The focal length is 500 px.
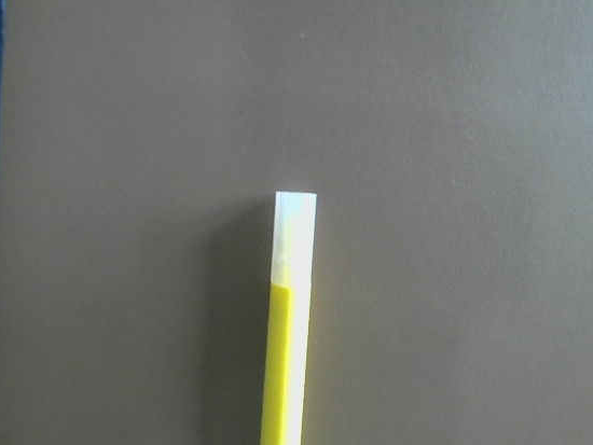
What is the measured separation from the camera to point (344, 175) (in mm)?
198

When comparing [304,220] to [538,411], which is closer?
[304,220]

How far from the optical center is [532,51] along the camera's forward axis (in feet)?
0.654

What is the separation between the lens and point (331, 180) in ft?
0.647

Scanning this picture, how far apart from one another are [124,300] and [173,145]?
0.208 ft

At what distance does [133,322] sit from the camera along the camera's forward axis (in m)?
0.196

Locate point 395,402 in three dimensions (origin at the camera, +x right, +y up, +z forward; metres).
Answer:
(0.041, -0.074, 0.206)

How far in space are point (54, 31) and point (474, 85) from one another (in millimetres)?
163

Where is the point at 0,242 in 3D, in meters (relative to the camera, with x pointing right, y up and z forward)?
(-0.114, -0.008, 0.190)

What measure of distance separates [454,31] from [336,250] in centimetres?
9.8

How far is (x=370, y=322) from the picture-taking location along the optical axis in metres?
0.203

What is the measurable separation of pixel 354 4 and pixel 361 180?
6.8 centimetres

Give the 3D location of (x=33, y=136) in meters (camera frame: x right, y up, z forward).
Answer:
(-0.100, 0.033, 0.188)

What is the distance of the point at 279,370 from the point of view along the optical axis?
18.9 centimetres

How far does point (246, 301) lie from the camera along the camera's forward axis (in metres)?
0.198

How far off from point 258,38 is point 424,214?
9.5 centimetres

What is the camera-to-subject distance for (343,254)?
0.656 feet

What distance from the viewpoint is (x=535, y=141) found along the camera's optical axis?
0.202 meters

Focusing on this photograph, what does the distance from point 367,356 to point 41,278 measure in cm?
13.2

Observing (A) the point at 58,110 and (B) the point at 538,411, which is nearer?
(A) the point at 58,110
